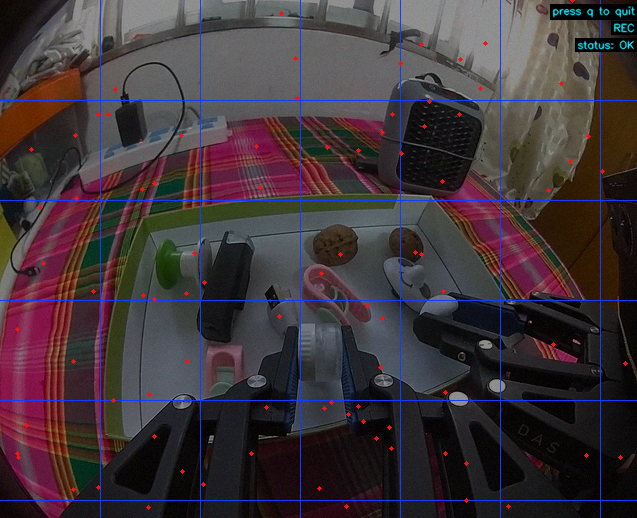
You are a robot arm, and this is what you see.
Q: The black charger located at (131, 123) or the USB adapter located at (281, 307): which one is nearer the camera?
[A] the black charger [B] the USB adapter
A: [B]
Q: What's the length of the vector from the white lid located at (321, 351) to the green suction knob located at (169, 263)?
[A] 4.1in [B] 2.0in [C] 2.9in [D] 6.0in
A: [A]
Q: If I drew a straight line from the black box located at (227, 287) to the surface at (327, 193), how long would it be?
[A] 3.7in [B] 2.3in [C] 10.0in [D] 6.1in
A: [D]
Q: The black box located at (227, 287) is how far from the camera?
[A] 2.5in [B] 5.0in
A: [B]
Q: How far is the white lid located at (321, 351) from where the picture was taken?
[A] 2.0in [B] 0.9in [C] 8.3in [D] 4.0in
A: [D]
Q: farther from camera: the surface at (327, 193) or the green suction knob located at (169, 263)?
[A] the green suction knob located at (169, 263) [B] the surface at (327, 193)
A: [B]
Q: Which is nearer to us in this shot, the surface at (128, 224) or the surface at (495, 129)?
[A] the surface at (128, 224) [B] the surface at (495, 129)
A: [A]
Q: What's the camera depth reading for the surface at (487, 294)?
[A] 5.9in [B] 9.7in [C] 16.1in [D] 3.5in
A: [A]
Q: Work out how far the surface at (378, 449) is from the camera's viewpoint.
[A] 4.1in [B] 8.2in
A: [A]
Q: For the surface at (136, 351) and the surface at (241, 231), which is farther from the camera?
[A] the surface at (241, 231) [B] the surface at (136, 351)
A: [A]
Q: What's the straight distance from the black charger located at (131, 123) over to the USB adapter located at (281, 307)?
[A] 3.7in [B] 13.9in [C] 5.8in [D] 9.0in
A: [B]
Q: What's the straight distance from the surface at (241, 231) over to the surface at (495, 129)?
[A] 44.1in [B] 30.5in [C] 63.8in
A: [B]
